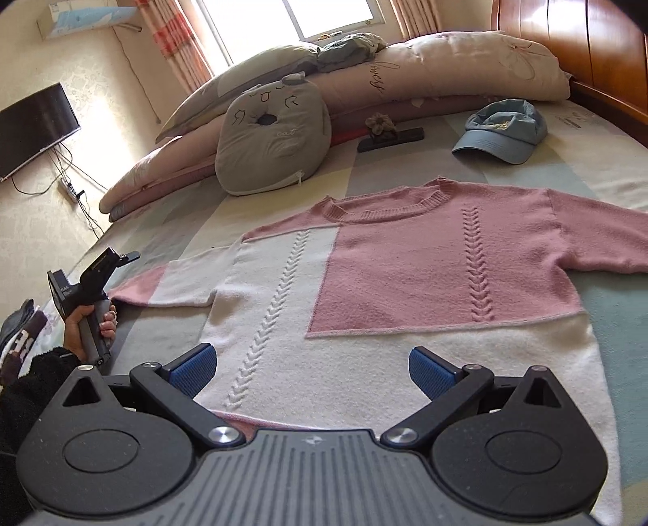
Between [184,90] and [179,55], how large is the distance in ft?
1.199

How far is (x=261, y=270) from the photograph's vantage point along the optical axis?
426mm

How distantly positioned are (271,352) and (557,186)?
0.461 m

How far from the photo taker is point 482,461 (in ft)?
0.143

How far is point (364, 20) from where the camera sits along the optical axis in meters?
1.704

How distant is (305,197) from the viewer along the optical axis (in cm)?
56.7

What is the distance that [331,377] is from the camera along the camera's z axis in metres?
0.257

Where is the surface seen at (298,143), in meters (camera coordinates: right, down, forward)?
(-0.033, -0.292, 0.609)

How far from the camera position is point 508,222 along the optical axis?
0.308 meters

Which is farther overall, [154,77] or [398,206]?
[154,77]

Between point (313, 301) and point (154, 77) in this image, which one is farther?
point (154, 77)

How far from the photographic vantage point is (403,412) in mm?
208

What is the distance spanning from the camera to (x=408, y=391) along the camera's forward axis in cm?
22.0

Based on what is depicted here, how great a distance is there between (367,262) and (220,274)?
9.47 inches

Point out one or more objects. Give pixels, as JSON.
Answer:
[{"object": "glossy wooden headboard", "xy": [567, 36]}, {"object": "white air conditioner", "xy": [87, 18]}, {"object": "wide window", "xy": [324, 15]}, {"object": "dark flat television", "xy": [34, 129]}]

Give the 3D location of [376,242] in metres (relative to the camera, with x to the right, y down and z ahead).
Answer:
(0.078, -0.044, 0.370)

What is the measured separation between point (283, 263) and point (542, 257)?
12.92 inches

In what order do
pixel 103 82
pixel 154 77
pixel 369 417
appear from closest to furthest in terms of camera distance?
pixel 369 417, pixel 103 82, pixel 154 77
